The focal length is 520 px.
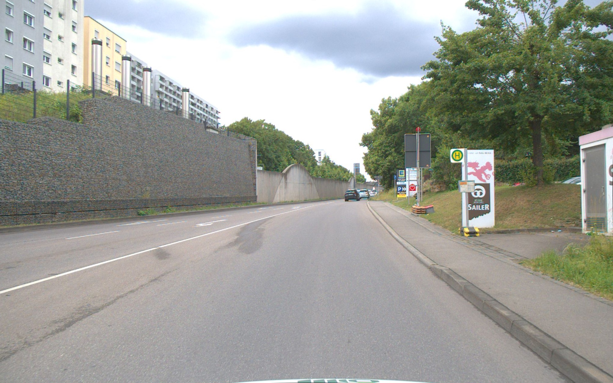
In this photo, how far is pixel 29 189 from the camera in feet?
66.8

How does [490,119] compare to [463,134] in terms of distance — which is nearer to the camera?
[490,119]

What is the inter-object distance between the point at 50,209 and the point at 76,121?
21.2ft

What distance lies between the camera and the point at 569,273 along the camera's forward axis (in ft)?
25.8

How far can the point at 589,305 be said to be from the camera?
5997 millimetres

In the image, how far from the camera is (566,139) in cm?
2068

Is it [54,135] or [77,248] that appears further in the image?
[54,135]

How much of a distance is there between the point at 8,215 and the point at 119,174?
844 cm

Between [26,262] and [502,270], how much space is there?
8824mm

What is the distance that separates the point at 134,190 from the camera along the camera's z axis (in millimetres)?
28320

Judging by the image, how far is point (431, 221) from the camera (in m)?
20.7

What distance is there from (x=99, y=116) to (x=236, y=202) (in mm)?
18586

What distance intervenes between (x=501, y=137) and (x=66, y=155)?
18.2 meters

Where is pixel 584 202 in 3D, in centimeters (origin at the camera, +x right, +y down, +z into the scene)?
(775, 39, 1461)

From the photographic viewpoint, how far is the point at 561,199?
17.0 meters

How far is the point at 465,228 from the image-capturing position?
15.3m

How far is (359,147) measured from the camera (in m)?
72.6

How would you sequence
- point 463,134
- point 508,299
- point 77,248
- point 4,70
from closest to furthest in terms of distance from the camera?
point 508,299 → point 77,248 → point 463,134 → point 4,70

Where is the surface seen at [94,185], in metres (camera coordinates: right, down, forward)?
(-10.39, -0.12, 24.72)

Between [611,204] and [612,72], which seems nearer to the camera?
[611,204]

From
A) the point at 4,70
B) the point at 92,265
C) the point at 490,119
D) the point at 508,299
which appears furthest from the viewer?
the point at 4,70

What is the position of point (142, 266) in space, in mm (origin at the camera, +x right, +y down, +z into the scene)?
(-3249, 1425, 9896)

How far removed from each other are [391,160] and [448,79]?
48653 millimetres
